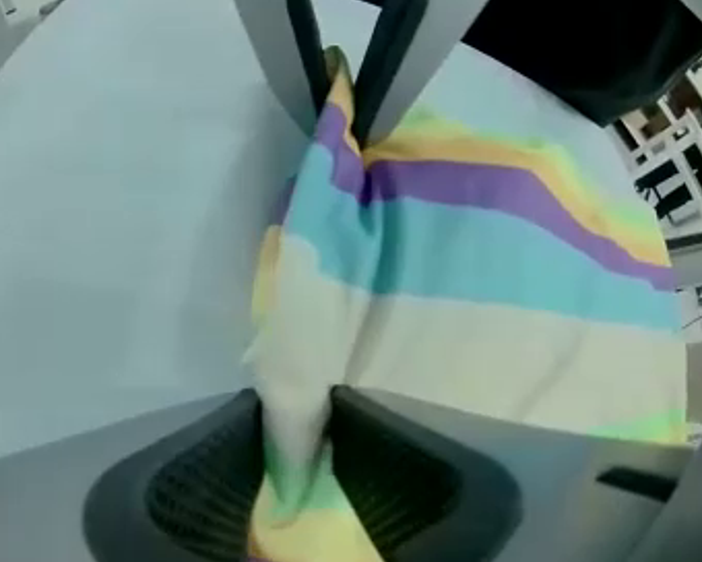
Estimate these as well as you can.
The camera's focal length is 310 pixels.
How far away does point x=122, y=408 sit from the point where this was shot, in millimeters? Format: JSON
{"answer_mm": 89}
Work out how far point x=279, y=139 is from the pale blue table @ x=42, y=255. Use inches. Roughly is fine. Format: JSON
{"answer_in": 5}
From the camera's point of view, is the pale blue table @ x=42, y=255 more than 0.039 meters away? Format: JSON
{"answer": true}
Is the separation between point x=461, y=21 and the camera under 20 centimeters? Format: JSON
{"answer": true}
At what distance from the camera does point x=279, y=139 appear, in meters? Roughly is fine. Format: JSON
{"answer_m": 0.15}
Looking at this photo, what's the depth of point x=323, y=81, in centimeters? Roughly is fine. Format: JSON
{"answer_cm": 11}
